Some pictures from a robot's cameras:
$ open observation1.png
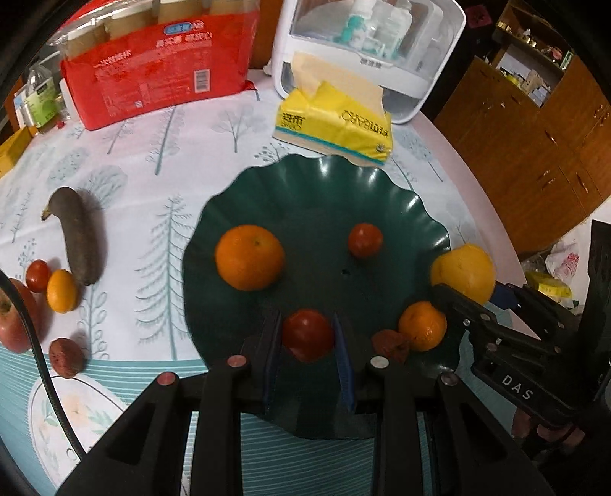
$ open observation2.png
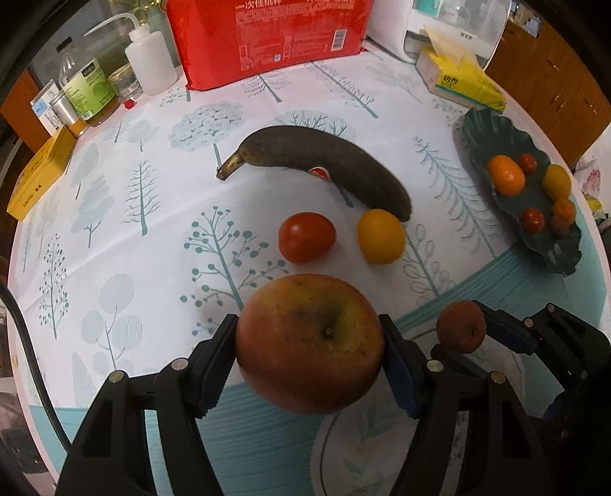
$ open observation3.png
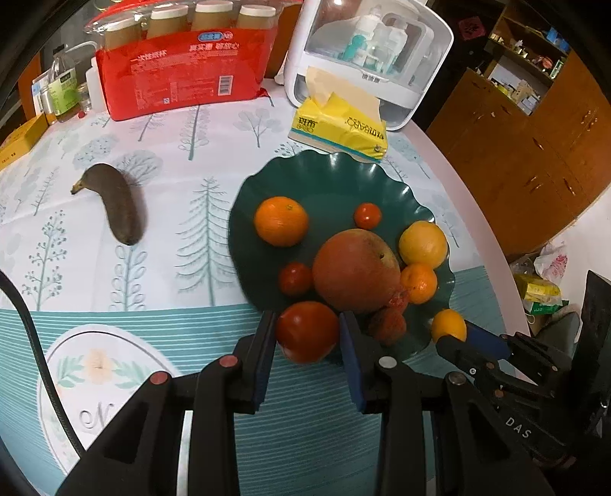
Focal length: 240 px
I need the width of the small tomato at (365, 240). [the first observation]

~2.9 cm

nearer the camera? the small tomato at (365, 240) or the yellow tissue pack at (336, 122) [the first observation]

The small tomato

